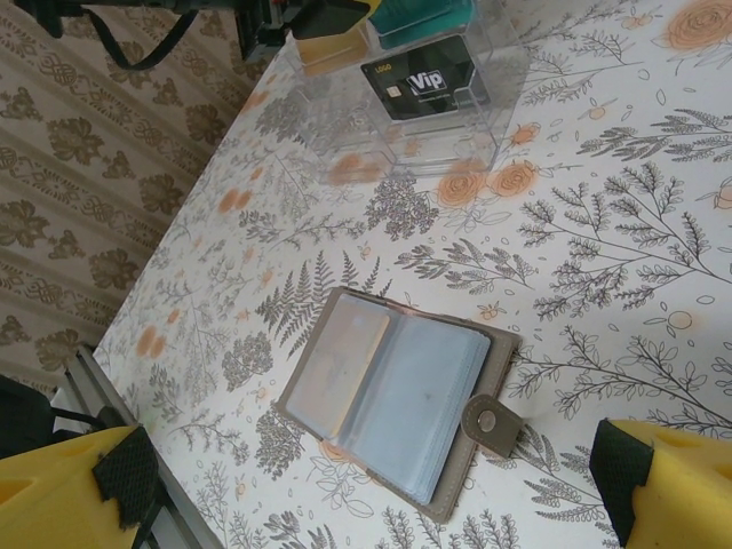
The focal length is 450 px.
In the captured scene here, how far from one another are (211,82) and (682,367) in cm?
77.6

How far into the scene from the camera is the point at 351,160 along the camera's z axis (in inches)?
17.36

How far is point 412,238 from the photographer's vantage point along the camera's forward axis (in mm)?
337

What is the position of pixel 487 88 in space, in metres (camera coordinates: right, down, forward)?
(0.083, -0.130, 0.312)

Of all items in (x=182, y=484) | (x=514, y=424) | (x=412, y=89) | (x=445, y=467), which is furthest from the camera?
(x=182, y=484)

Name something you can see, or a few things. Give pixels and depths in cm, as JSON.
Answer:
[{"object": "pale card", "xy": [337, 366], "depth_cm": 30.7}, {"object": "card holder", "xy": [395, 395], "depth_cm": 26.8}, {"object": "bench", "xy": [641, 229], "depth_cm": 23.3}]

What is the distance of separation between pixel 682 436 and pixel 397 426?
0.191m

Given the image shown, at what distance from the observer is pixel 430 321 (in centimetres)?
27.5

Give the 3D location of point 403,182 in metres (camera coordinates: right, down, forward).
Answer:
(0.028, -0.077, 0.374)

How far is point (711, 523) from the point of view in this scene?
0.064 meters

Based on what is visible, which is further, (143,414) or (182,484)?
(143,414)

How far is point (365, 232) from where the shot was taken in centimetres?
37.5

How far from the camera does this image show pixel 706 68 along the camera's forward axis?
252mm

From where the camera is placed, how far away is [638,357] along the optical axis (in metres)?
0.207

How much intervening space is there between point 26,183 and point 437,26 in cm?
60.0

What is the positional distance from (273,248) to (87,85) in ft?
1.412

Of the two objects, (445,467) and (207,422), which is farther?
(207,422)

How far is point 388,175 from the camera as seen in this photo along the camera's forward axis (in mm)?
391
